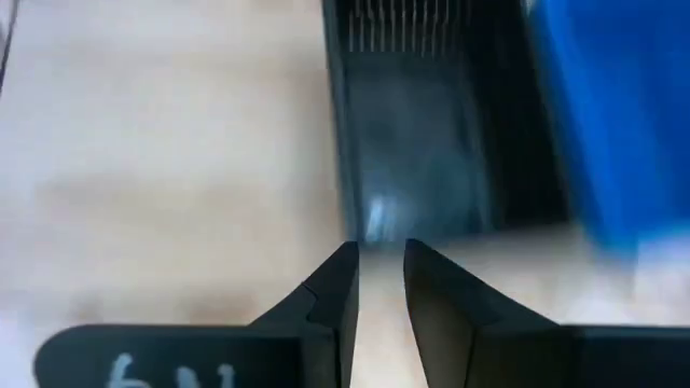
- Fingertips: closer than 6 centimeters to the black basket at (449,168)?
A) No
B) Yes
- A
